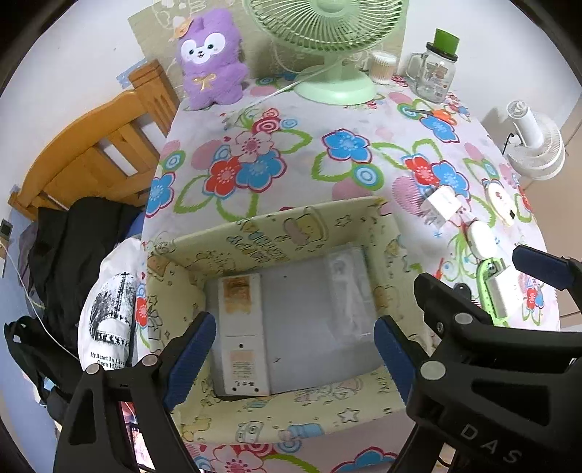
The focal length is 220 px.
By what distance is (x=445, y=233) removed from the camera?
24.7 cm

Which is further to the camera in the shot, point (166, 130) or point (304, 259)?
point (166, 130)

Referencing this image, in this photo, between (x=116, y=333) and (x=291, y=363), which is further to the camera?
(x=116, y=333)

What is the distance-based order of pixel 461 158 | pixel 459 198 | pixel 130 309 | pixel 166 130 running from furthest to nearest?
1. pixel 166 130
2. pixel 130 309
3. pixel 461 158
4. pixel 459 198

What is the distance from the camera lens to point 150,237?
10.94 inches

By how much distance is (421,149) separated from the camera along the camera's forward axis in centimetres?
29.7

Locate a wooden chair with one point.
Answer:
[95,153]

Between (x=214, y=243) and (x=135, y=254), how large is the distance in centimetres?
43.6

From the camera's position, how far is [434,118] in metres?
0.328

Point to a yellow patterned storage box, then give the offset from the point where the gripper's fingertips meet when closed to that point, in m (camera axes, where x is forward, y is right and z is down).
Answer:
[291, 233], offset (0.045, -0.001, -0.051)

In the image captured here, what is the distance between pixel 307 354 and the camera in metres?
0.210

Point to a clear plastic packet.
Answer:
[349, 291]

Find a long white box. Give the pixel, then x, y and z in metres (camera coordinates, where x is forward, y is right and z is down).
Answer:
(241, 327), at (0.201, -0.049, 0.070)

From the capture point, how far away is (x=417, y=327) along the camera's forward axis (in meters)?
0.130

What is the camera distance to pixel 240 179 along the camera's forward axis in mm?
295

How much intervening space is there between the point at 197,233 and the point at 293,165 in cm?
18.9

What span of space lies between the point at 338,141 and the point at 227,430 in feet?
1.216

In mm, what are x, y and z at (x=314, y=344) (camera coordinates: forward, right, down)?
(213, 21, 91)

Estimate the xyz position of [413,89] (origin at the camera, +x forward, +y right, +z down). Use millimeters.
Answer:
(357, 278, -383)

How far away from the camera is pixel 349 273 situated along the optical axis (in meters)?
0.192

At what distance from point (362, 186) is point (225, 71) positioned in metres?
0.340
